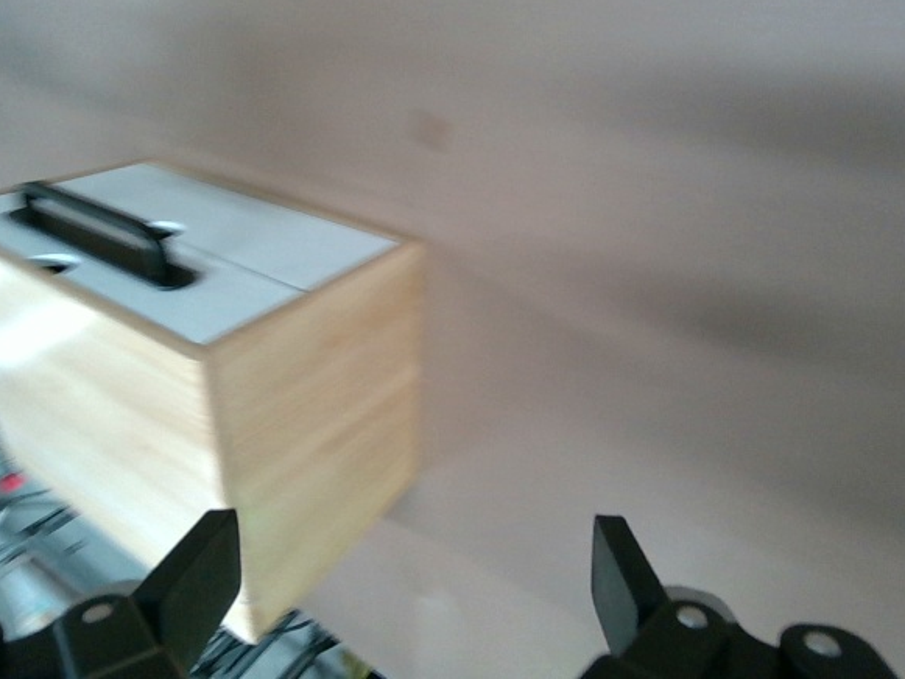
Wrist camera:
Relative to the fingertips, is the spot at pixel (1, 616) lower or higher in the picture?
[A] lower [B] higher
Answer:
[A] lower
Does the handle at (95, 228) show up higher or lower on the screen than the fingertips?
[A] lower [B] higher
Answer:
[B] higher
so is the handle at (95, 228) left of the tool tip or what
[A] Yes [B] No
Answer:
[A] Yes
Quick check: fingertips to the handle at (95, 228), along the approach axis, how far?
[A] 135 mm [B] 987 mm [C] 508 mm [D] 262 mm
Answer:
[D] 262 mm
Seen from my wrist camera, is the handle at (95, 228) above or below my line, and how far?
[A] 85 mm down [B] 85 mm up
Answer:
[B] 85 mm up
